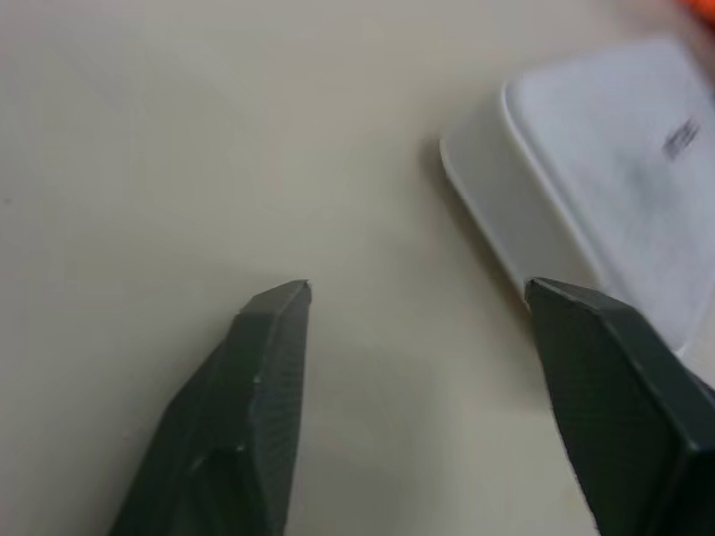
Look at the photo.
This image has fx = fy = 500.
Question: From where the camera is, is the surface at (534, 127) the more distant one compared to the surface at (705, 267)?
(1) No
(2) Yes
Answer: (1)

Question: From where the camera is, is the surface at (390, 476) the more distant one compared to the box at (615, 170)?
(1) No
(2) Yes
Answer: (1)

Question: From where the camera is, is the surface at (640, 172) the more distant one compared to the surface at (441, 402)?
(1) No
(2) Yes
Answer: (2)

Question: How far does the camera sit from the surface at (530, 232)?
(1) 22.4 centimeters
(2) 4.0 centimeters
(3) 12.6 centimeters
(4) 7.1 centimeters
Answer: (3)

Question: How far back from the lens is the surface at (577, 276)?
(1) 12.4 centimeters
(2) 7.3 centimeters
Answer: (1)

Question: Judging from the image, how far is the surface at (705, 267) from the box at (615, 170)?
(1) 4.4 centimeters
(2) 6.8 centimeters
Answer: (1)

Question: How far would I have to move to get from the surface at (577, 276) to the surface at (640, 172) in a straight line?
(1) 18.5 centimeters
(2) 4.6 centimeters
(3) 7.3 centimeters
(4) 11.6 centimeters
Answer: (2)

